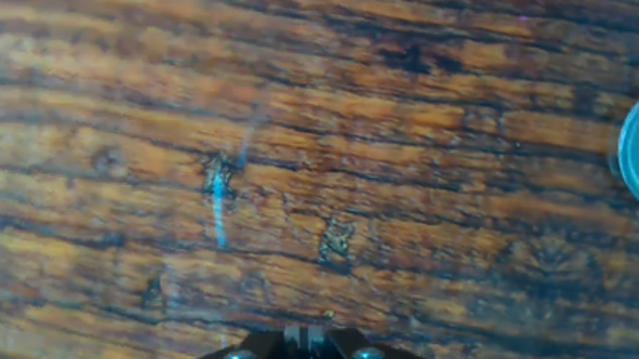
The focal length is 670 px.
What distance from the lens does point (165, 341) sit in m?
0.382

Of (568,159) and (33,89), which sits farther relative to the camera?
(568,159)

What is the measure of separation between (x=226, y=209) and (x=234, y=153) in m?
0.032

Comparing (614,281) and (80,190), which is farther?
(614,281)

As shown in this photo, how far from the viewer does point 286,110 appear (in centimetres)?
37.8

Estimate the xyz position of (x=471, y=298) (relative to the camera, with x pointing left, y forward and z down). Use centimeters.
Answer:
(-8.8, 39.3, 6.9)

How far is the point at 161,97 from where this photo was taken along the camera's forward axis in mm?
372

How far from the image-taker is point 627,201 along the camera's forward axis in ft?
1.298

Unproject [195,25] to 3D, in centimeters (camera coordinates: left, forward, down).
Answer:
(6.9, 37.0, -8.6)

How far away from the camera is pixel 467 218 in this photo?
1.278 feet

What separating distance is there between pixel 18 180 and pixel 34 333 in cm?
8.5

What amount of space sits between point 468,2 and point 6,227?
0.287 m

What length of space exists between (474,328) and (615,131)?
14.1cm

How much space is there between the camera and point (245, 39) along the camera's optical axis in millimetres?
373

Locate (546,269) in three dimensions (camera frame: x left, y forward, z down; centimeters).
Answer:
(-13.2, 39.5, 5.2)

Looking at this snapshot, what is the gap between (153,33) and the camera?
1.211 feet

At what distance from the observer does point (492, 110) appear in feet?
1.267

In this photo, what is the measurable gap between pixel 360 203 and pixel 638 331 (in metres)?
0.182

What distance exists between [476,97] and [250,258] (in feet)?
0.522

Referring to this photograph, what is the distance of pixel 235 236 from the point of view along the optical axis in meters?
0.381
